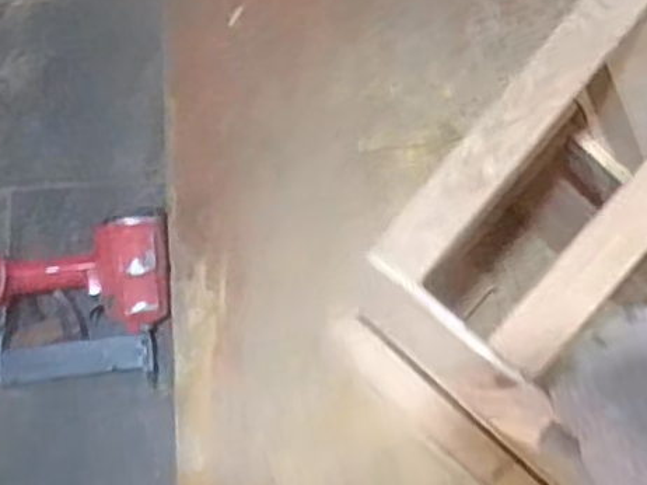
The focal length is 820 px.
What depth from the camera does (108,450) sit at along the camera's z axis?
1.12 meters

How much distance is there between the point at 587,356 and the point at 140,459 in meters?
0.78

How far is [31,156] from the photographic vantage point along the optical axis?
47.29 inches

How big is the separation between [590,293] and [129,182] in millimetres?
821

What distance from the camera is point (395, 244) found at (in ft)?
1.67

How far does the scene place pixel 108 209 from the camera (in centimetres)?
118.7

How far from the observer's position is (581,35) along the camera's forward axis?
0.53m

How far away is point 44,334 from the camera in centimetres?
109.6

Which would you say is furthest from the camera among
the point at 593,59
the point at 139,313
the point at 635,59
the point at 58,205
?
the point at 58,205

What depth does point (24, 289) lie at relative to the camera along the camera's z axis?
3.508 feet

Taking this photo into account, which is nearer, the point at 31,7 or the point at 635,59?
the point at 635,59

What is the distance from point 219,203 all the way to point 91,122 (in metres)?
0.24

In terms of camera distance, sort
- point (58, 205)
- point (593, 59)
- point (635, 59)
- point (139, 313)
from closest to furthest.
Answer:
point (593, 59) → point (635, 59) → point (139, 313) → point (58, 205)

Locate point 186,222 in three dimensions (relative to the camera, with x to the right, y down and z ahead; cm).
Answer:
(-19.3, -2.9, 114.7)

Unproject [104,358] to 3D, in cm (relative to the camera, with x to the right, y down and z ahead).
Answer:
(-29.1, 15.4, 107.8)

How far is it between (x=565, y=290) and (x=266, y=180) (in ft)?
2.24

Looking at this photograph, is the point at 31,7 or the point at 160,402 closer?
the point at 160,402

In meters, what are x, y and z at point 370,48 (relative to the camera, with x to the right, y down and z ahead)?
(0.069, -0.285, 1.199)

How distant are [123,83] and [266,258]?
34.8 cm

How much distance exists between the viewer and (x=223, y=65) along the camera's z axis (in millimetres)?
1197

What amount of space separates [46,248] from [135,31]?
350 millimetres

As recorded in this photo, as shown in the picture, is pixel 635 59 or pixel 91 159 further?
pixel 91 159

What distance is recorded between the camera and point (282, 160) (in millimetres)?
1159
